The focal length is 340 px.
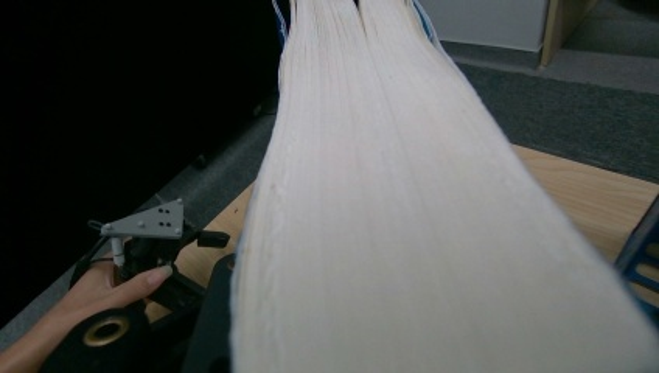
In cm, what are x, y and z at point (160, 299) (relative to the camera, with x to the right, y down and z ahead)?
(-18.9, 12.7, 37.8)

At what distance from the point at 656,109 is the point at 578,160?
1.050 feet

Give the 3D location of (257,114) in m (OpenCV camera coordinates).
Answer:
(-0.365, -0.370, 1.729)

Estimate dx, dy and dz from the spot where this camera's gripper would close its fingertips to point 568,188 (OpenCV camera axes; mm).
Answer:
(267, -4, 274)

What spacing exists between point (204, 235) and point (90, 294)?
139 mm

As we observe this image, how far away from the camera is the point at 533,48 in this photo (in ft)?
4.419

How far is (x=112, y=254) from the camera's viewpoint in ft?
1.197

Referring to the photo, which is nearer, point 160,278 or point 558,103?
point 160,278

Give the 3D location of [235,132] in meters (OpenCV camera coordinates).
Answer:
(-0.484, -0.279, 1.757)

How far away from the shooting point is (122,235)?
0.365 meters

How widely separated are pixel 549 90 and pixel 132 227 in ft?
4.776

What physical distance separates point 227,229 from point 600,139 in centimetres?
119.7

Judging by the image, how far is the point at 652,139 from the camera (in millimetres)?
1027

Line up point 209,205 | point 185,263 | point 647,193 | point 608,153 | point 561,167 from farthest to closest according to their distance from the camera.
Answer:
point 209,205 > point 608,153 > point 185,263 > point 561,167 > point 647,193

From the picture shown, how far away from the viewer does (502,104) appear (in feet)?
4.297

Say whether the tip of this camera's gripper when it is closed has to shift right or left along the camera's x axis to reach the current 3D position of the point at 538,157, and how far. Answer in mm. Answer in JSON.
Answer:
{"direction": "right", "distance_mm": 258}

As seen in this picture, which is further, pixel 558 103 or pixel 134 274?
pixel 558 103

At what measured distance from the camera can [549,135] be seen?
3.764 feet

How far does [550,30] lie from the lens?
1.266m

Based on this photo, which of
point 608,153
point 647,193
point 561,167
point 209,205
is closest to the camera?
point 647,193

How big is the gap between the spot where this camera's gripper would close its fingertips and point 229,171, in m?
1.530

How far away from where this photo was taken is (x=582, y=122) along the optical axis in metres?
1.142

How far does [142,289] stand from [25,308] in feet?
4.619

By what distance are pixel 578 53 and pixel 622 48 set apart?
0.136 meters

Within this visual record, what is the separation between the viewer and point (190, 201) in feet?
4.973

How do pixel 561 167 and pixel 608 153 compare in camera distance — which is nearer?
pixel 561 167

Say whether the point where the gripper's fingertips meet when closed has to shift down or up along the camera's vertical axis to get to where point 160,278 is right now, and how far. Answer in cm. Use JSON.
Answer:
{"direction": "down", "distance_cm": 9.5}
